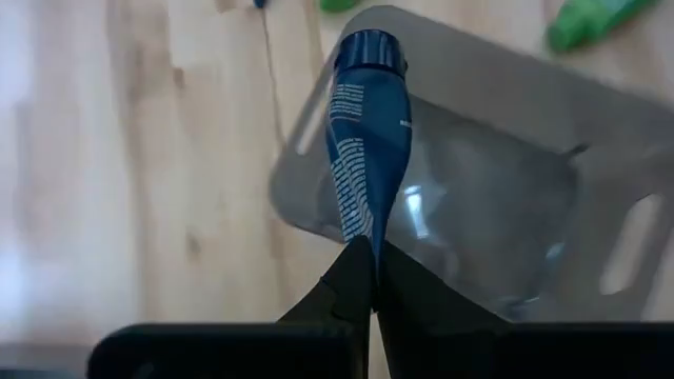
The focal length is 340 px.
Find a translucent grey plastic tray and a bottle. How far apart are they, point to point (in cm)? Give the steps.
Translucent grey plastic tray: at (516, 200), depth ~ 24.9 cm
Bottle: at (369, 133), depth ~ 11.1 cm
Offset in the image plane ~ 12.3 cm
Depth offset = 24.9 - 11.1 = 13.8 cm
Distance = sqrt(offset in the image plane**2 + depth offset**2) = sqrt(12.3**2 + 13.8**2) = 18.5 cm
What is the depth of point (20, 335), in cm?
27.1
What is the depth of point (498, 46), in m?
0.269
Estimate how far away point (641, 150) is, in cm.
24.8
